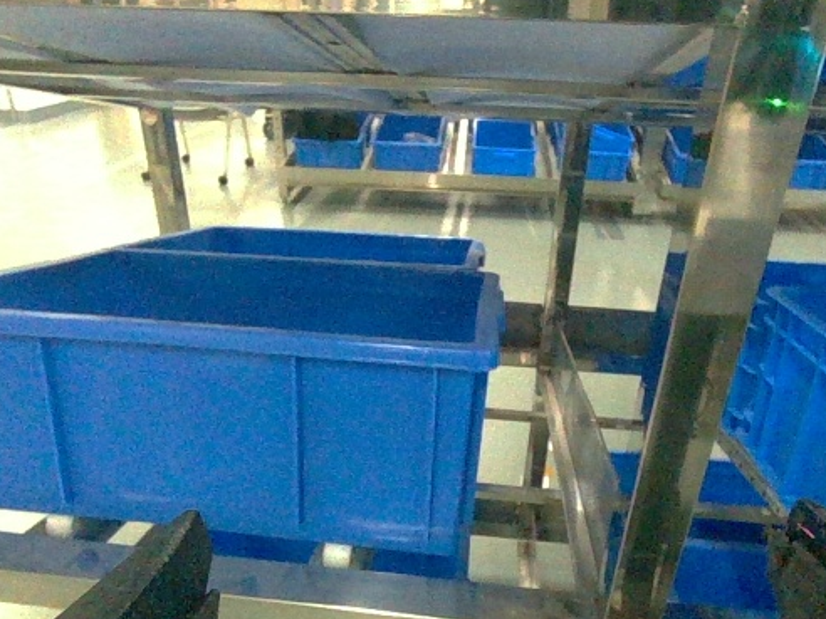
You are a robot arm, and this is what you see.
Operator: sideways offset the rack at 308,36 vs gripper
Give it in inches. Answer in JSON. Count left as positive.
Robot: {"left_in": 3.2}
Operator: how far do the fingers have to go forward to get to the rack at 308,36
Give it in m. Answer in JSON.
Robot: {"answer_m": 0.365}
